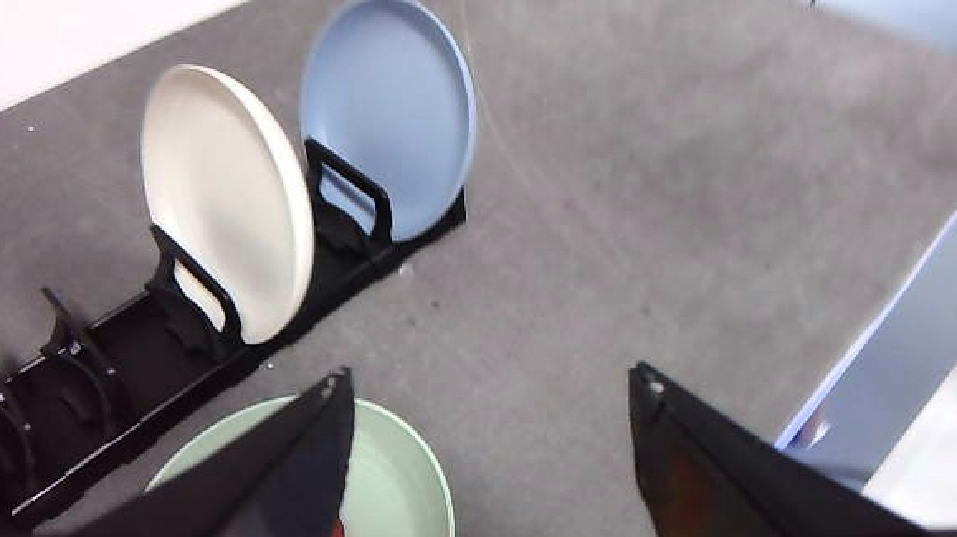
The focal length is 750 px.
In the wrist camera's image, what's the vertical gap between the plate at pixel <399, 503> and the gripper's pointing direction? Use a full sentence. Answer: The tool-frame vertical offset from the gripper line to the plate at pixel <399, 503> comes out to 25.8 cm down.
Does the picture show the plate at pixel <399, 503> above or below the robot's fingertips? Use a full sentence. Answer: The plate at pixel <399, 503> appears below the robot's fingertips in the picture.
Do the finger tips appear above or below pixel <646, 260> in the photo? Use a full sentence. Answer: The finger tips appear below pixel <646, 260> in the photo.
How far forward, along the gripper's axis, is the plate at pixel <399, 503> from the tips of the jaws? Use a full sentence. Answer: Depth-wise, along the approach, the plate at pixel <399, 503> lies in front of the fingers by 28.0 cm.
